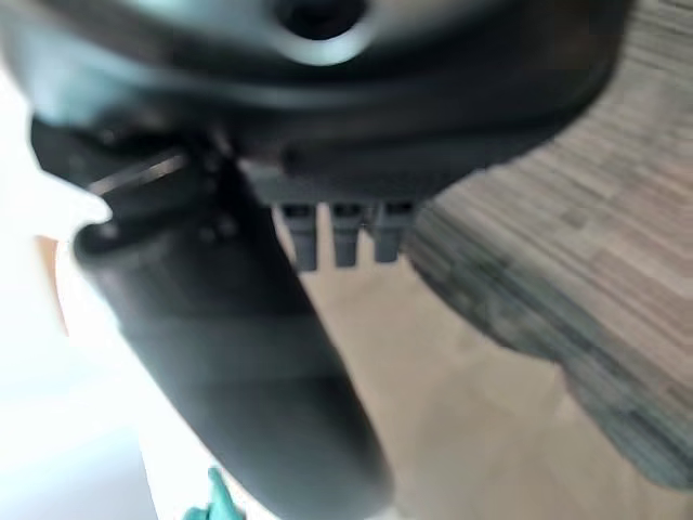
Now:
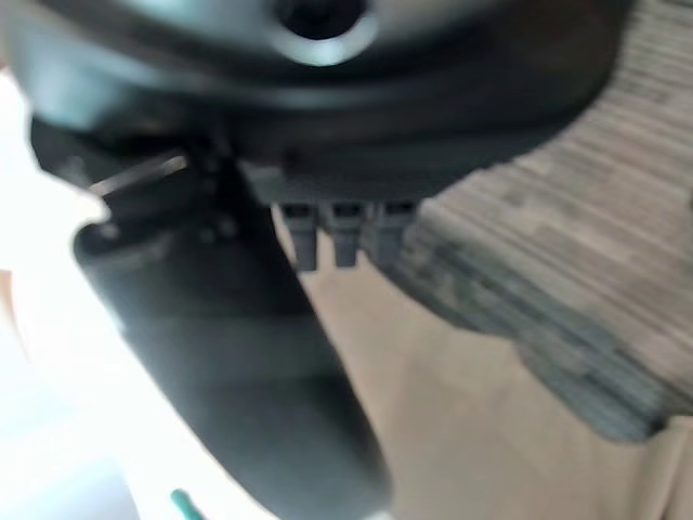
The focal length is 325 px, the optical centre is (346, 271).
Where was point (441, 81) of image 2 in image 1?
on the gripper
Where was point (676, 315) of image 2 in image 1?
out of view
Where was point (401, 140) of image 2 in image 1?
on the gripper
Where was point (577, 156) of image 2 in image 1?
[649, 181]
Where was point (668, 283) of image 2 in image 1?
out of view
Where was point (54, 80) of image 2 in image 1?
on the gripper
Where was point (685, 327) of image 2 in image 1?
out of view
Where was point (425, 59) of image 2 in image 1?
on the gripper
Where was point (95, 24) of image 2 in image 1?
on the gripper
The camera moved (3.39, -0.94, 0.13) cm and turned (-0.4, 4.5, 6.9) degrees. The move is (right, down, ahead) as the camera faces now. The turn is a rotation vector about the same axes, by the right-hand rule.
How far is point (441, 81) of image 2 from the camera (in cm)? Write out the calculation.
Same point in image 1: it moves with the camera, so can't triangulate
Depth by eye ≈ 4.5 cm
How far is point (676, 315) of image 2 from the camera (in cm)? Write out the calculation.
Same point in image 1: out of view, so can't triangulate
Depth by eye ≈ 55.4 cm
